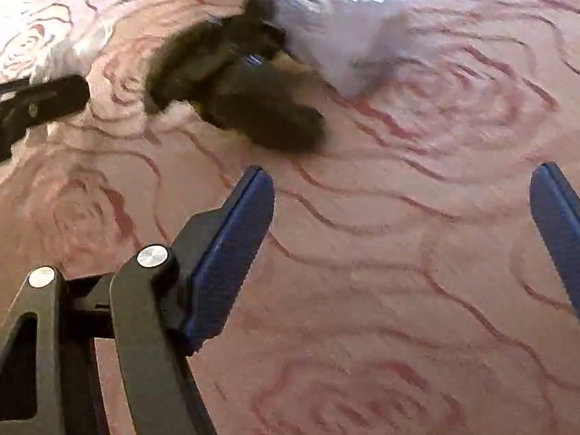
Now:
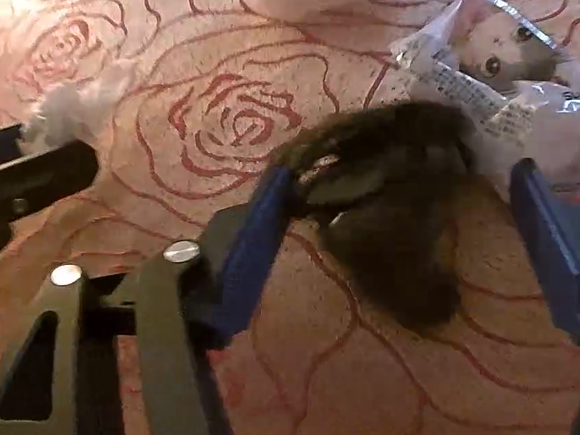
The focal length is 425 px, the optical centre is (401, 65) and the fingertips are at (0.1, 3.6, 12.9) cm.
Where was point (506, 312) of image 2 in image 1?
[337, 168]
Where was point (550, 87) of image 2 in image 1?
out of view
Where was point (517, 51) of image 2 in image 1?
out of view
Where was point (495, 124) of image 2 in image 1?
[309, 23]
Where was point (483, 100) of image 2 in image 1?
[302, 8]
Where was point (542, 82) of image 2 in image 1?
out of view
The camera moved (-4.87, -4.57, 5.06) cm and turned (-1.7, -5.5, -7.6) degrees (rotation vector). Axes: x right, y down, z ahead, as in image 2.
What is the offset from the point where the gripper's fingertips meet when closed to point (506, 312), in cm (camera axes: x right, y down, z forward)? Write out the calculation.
Match in image 1: (337, 168)
Lens distortion: too large to triangulate
Estimated depth ≈ 11.5 cm
Right of the camera ≈ 3.3 cm
Down from the camera ≈ 7.8 cm
Offset = (right, down, depth) - fingertips = (3.3, 7.8, 11.5) - (0.1, 3.6, 12.9) = (3.2, 4.2, -1.4) cm
Between the fingers? no
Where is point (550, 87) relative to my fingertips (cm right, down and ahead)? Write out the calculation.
Match in image 1: out of view, so can't triangulate
Estimated depth ≈ 12.5 cm
Right of the camera ≈ 4.6 cm
Down from the camera ≈ 0.7 cm
Offset = (right, down, depth) - fingertips = (4.6, 0.7, 12.5) - (0.1, 3.6, 12.9) = (4.5, -2.9, -0.4) cm
Between the fingers? no
